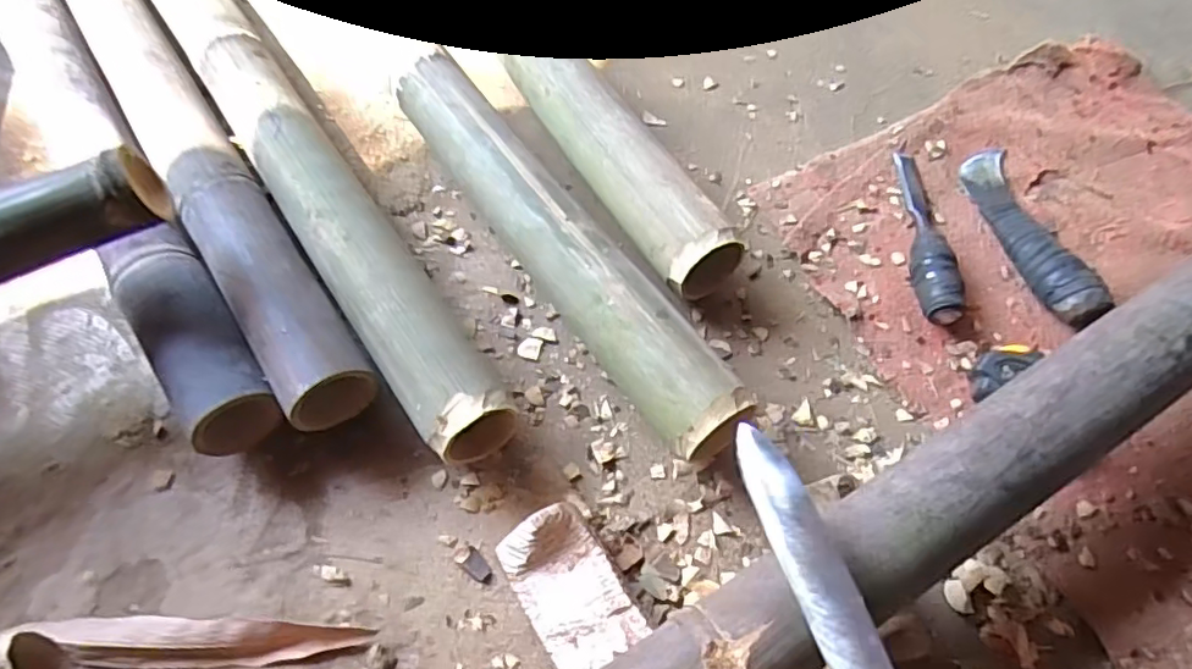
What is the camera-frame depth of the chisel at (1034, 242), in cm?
62.6
